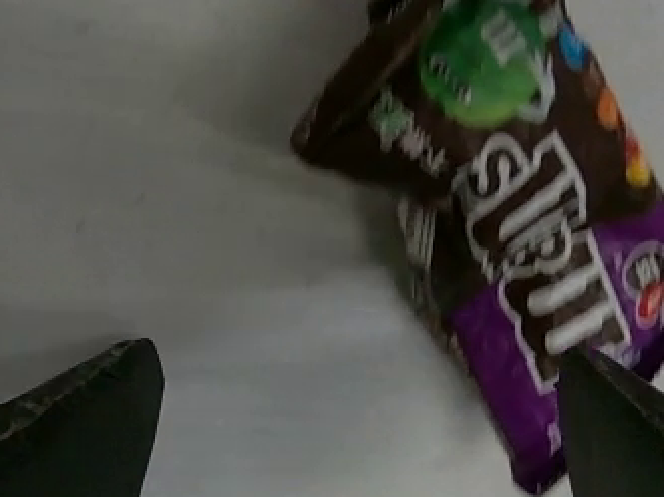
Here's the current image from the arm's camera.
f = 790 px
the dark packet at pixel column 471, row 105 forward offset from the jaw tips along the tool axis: 0.8 inches
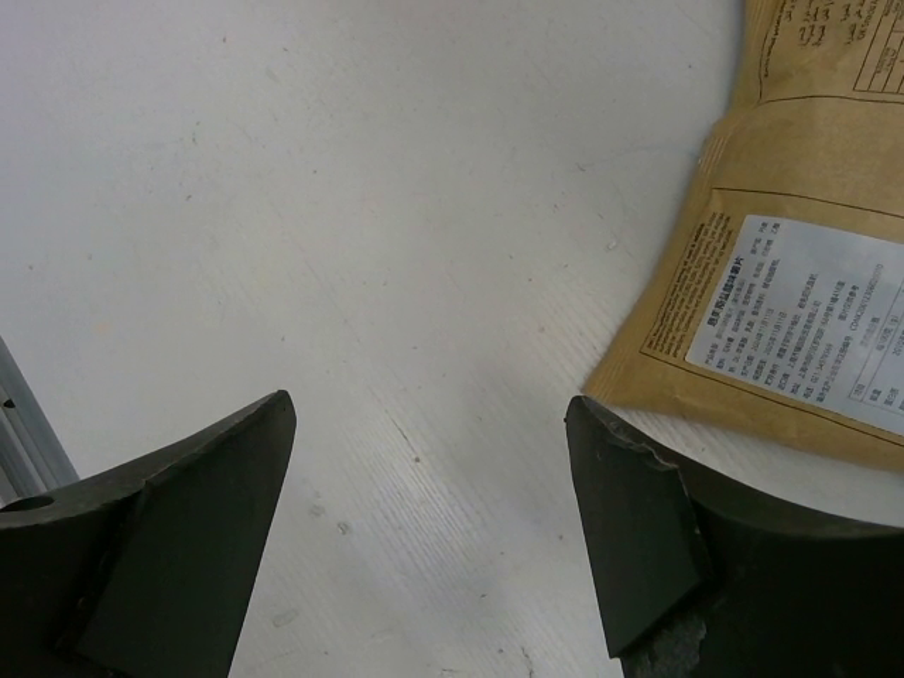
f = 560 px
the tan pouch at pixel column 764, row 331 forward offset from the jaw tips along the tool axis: 1.9 inches
